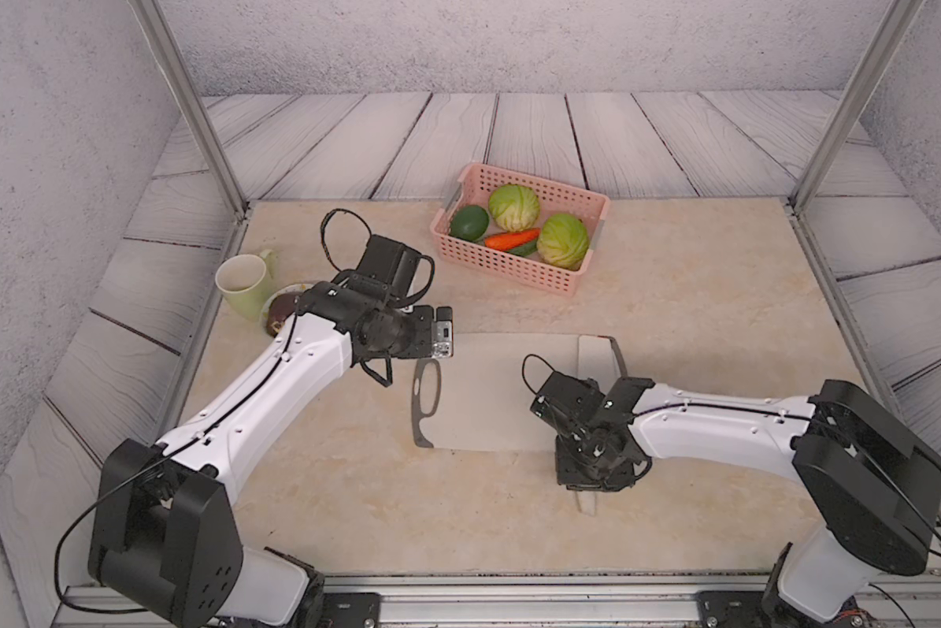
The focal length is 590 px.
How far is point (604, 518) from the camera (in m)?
0.830
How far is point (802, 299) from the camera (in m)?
1.077
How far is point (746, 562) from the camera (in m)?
0.800
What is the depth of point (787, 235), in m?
1.184
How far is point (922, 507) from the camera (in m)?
0.458
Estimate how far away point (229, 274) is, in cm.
99.8
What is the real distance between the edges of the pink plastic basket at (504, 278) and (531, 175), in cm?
23.0
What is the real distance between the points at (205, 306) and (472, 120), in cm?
61.8
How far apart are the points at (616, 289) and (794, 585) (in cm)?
55.5
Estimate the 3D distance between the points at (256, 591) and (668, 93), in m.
0.965
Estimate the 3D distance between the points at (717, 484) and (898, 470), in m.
0.419
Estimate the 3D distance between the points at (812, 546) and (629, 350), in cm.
46.7
